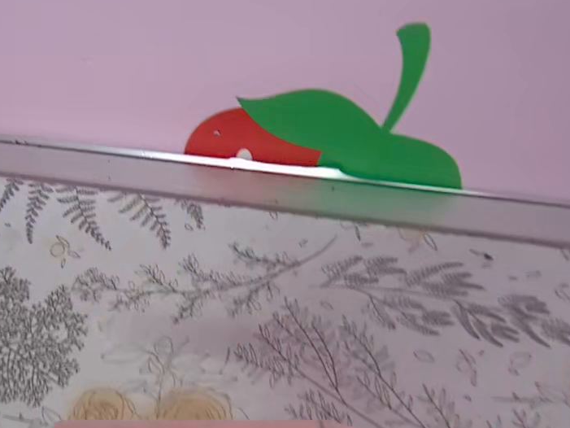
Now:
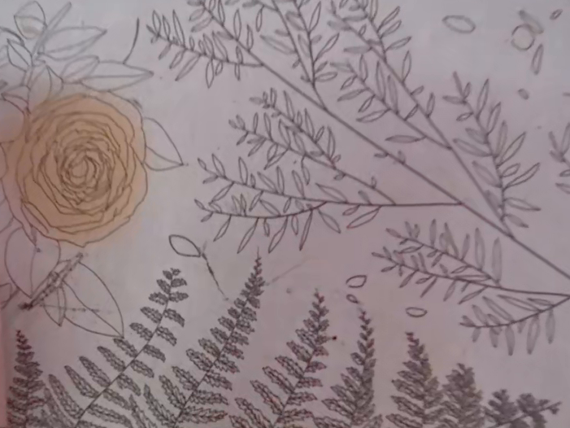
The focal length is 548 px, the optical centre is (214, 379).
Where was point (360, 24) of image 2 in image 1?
[363, 354]
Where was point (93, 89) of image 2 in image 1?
[200, 387]
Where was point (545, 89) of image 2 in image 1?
[480, 395]
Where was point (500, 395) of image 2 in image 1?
out of view
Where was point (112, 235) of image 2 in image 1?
out of view
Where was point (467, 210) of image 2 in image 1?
out of view
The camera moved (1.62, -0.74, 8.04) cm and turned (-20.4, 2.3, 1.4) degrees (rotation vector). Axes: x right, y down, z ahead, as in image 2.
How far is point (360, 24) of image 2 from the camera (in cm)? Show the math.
Match in image 1: (363, 354)
Lens distortion: small, but non-square pixels can throw off triangulation
Estimated depth ~ 14.6 cm
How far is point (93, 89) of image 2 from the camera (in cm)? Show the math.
Match in image 1: (200, 387)
Lens distortion: small, but non-square pixels can throw off triangulation
Estimated depth ~ 15.1 cm
